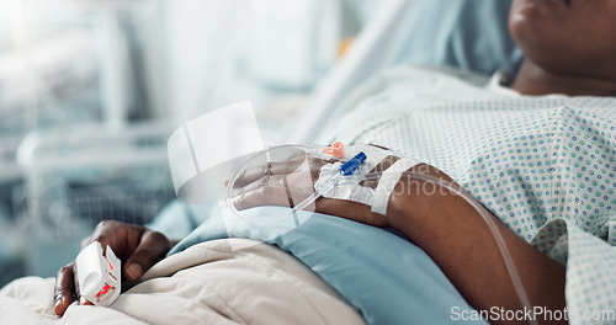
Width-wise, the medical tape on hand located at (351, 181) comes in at 4.9 centimeters.
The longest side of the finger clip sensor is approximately 5.8 centimeters.
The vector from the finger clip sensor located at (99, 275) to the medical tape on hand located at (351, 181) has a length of 24.8 centimeters.
